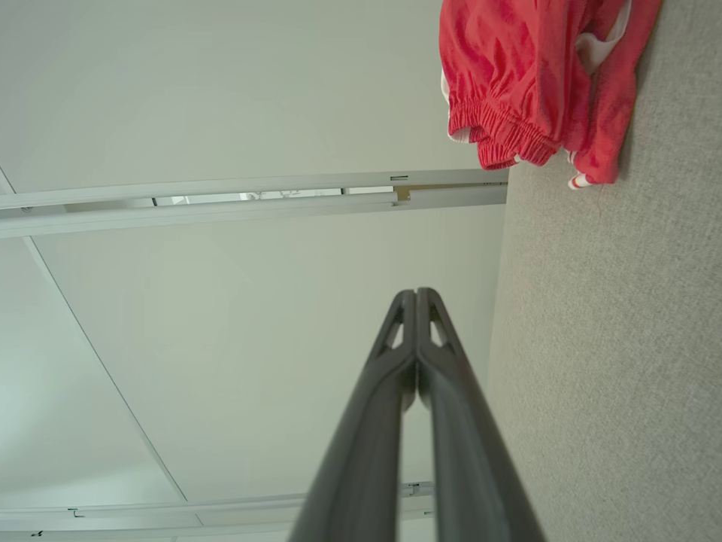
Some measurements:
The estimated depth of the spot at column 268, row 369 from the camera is 0.976 metres.
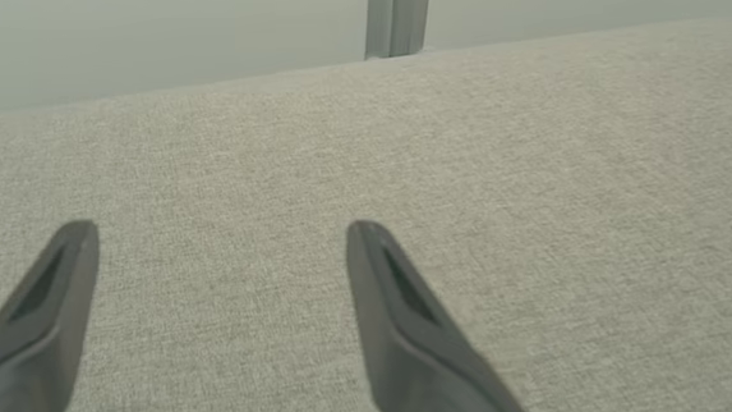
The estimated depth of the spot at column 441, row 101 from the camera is 0.370 metres.
